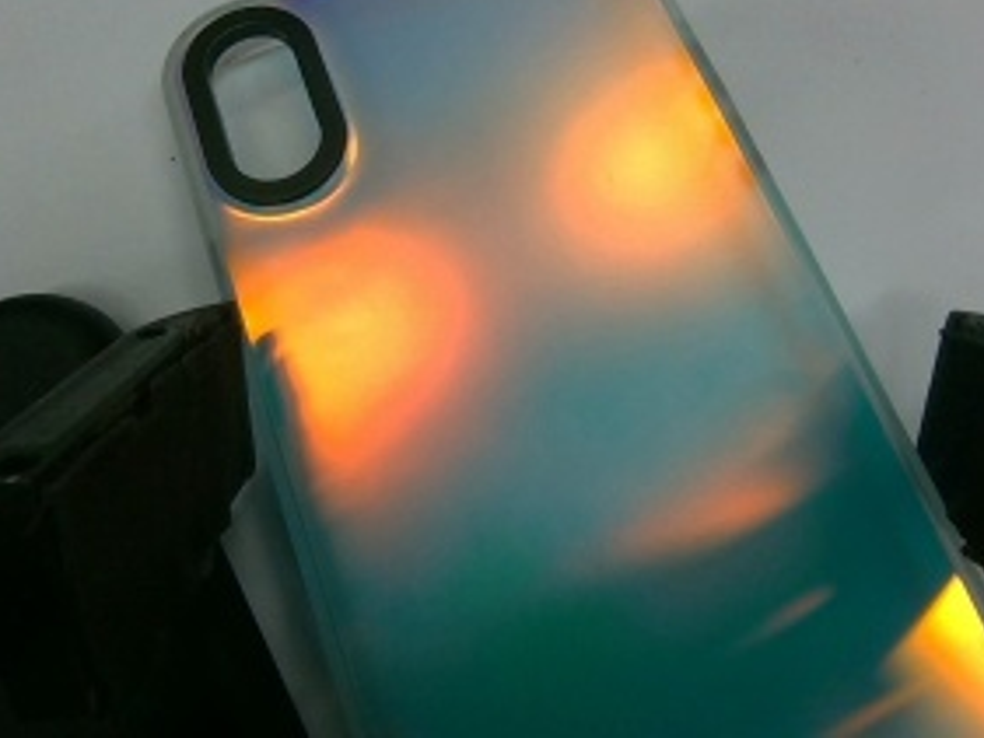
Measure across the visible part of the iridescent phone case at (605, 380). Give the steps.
True size ≈ 7.7 cm
Opposite edges: (288, 514), (824, 288)
Apparent size = √((824 - 288)² + (514 - 288)²) = 582 px
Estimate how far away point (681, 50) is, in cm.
11.7
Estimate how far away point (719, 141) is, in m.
0.11
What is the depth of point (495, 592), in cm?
8.5
